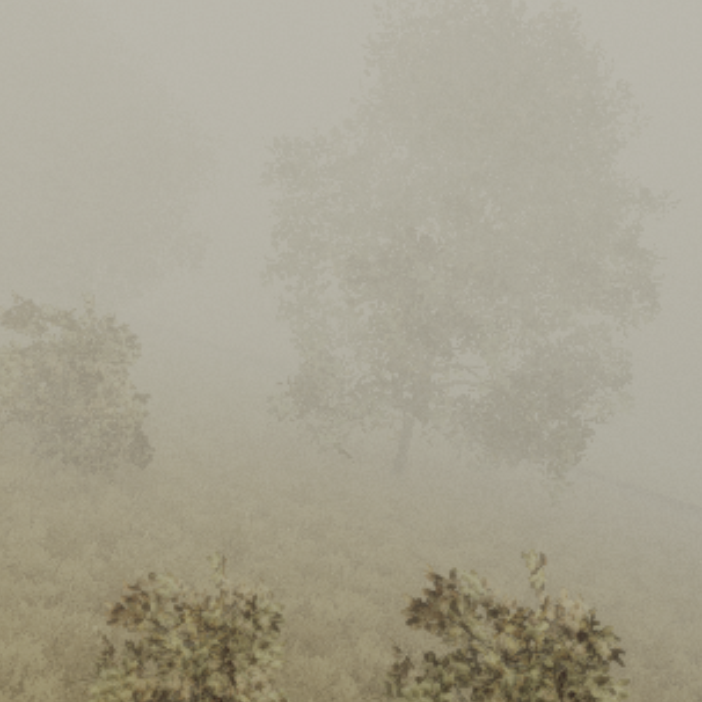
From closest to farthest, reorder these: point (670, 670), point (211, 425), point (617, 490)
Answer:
point (670, 670), point (211, 425), point (617, 490)

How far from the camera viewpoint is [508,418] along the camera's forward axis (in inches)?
995

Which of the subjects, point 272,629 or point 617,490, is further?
point 617,490

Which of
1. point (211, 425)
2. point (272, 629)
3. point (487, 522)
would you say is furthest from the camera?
point (211, 425)

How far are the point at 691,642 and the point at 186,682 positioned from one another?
13.6 meters

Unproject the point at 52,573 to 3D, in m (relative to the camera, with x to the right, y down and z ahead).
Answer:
(-4.07, 2.98, 12.05)

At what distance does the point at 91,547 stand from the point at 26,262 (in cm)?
3184

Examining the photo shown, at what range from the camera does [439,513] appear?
22250 millimetres

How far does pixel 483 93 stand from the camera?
2192 centimetres

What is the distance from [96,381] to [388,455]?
14.6 m

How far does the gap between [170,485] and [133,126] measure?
2783 centimetres

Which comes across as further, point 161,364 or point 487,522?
point 161,364

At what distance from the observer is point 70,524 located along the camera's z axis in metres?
12.8

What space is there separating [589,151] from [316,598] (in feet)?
54.4

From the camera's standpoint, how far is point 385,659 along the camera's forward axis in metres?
11.6

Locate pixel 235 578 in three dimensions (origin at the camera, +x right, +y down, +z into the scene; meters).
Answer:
(-1.73, 3.54, 13.36)

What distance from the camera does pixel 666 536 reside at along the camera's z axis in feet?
97.1

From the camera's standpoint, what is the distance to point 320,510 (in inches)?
722

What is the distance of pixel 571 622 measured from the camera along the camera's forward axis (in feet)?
24.8

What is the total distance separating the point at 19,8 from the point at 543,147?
3234 centimetres

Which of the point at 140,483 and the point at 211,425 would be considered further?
the point at 211,425
